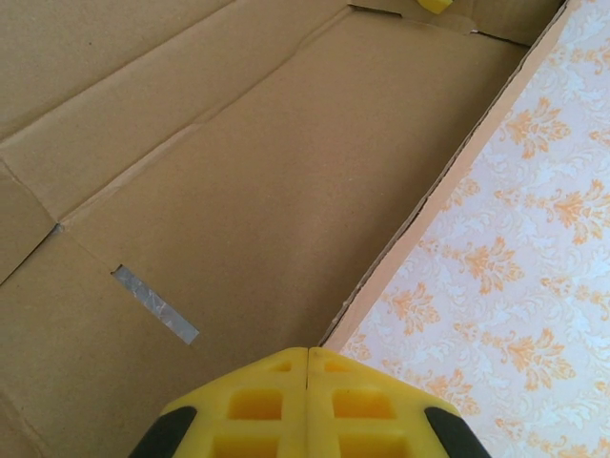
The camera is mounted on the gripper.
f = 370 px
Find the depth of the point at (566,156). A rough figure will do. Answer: 0.35 m
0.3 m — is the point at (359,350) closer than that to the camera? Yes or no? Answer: no
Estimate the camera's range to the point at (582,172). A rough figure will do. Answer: 0.34 m
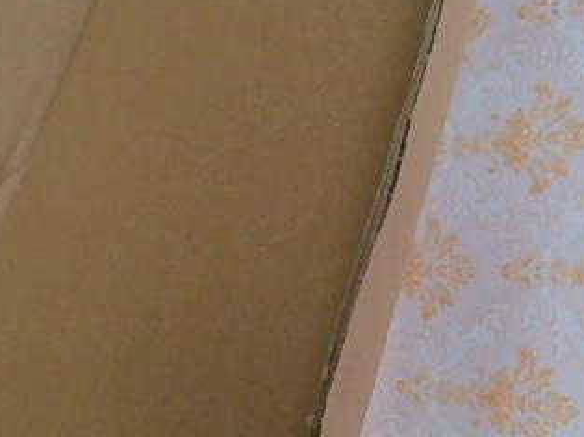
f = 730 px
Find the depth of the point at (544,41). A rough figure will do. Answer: 0.40 m
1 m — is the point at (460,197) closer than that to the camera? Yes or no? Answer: yes
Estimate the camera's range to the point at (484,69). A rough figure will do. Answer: 0.42 m
